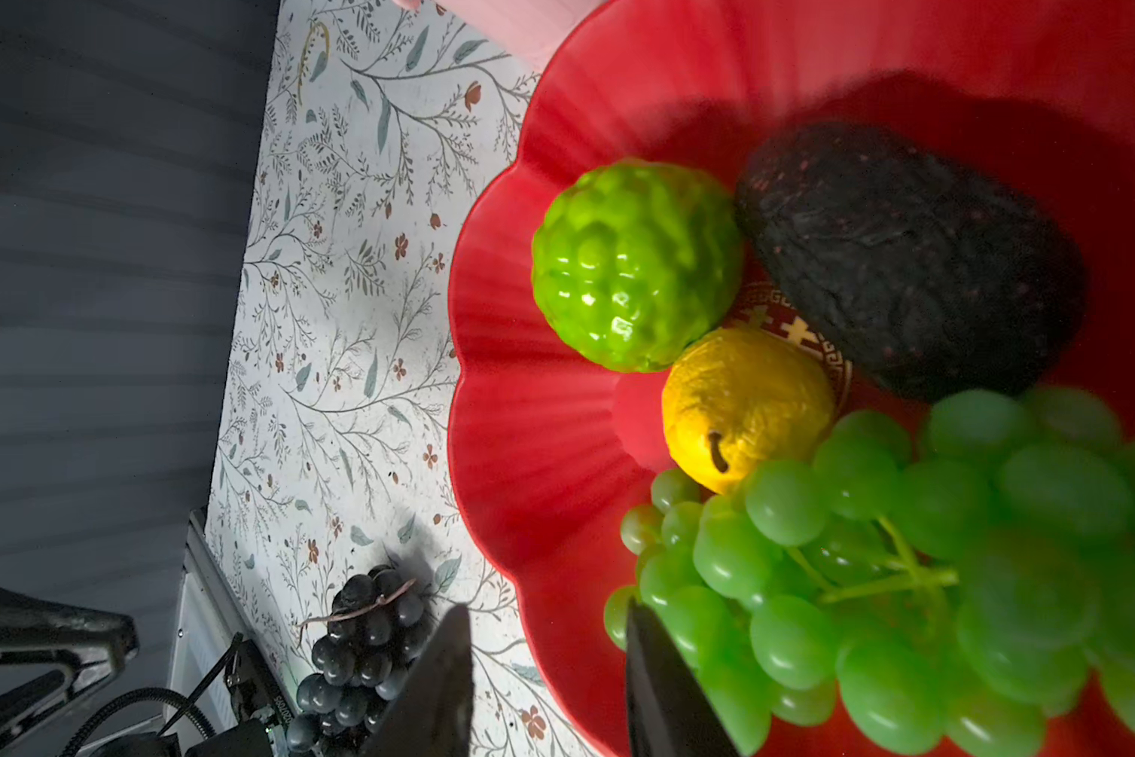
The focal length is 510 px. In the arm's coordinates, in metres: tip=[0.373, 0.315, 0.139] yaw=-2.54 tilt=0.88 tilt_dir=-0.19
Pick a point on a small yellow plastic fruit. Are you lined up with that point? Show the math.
Small yellow plastic fruit: at (745, 392)
Going straight down, the gripper lands at: (699, 553)
Error right in the image ≈ 0.015 m
Error up in the image ≈ 0.043 m
Image right, in the arm's axes = (cos(yaw), sin(yaw)) = (cos(-2.54), sin(-2.54)) = (-0.824, -0.566)
Image up, in the arm's axes = (-sin(yaw), cos(yaw)) = (0.566, -0.824)
Move = error right * image right + error up * image up = 0.015 * (-0.824, -0.566) + 0.043 * (0.566, -0.824) = (0.012, -0.044) m
Goal = tip + move = (0.373, 0.315) + (0.012, -0.044) = (0.385, 0.271) m
Length of the move = sqrt(0.012^2 + (-0.044)^2) = 0.046 m
Lined up (within 0.02 m)? 0.046 >= 0.02, so no
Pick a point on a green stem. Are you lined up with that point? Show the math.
Green stem: at (932, 578)
Going straight down, the gripper lands at: (699, 553)
Error right in the image ≈ 0.054 m
Error up in the image ≈ 0.003 m
Image right, in the arm's axes = (cos(yaw), sin(yaw)) = (cos(-2.54), sin(-2.54)) = (-0.824, -0.566)
Image up, in the arm's axes = (-sin(yaw), cos(yaw)) = (0.566, -0.824)
Move = error right * image right + error up * image up = 0.054 * (-0.824, -0.566) + 0.003 * (0.566, -0.824) = (-0.043, -0.033) m
Goal = tip + move = (0.373, 0.315) + (-0.043, -0.033) = (0.330, 0.282) m
Length of the move = sqrt((-0.043)^2 + (-0.033)^2) = 0.054 m
Lined up (within 0.02 m)? 0.054 >= 0.02, so no
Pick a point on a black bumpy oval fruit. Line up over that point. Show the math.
Black bumpy oval fruit: at (916, 257)
Going straight down, the gripper lands at: (699, 553)
Error right in the image ≈ 0.057 m
Error up in the image ≈ 0.070 m
Image right, in the arm's axes = (cos(yaw), sin(yaw)) = (cos(-2.54), sin(-2.54)) = (-0.824, -0.566)
Image up, in the arm's axes = (-sin(yaw), cos(yaw)) = (0.566, -0.824)
Move = error right * image right + error up * image up = 0.057 * (-0.824, -0.566) + 0.070 * (0.566, -0.824) = (-0.007, -0.090) m
Goal = tip + move = (0.373, 0.315) + (-0.007, -0.090) = (0.366, 0.225) m
Length of the move = sqrt((-0.007)^2 + (-0.090)^2) = 0.090 m
Lined up to begin with (within 0.02 m)? 0.090 >= 0.02, so no
